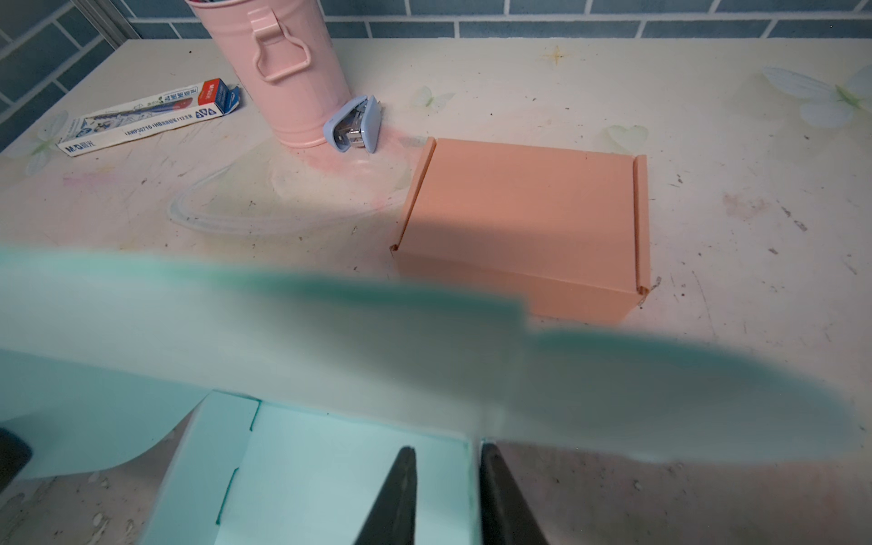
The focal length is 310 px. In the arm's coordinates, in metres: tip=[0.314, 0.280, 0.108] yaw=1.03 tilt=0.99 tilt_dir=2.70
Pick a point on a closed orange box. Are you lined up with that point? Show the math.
Closed orange box: pixel (523, 221)
Spot straight below the gripper: (466, 465)
Offset right in the picture ≈ 0.046 m
Offset up in the picture ≈ 0.127 m
Picture right, in the arm's axes = (cos(yaw), sin(yaw)) = (cos(1.03), sin(1.03)) = (0.515, 0.857)
Picture up, in the arm's axes = (-sin(yaw), cos(yaw)) = (-0.857, 0.515)
Move = offset right · picture right + offset up · picture up = 0.046 · (0.515, 0.857) + 0.127 · (-0.857, 0.515) = (-0.085, 0.105) m
New position = tip + move = (0.314, 0.280) + (-0.085, 0.105) = (0.229, 0.385) m
Distance to move = √((-0.085)² + 0.105²) = 0.135 m
Lined up (within 0.02 m)? 0.135 ≥ 0.02, so no
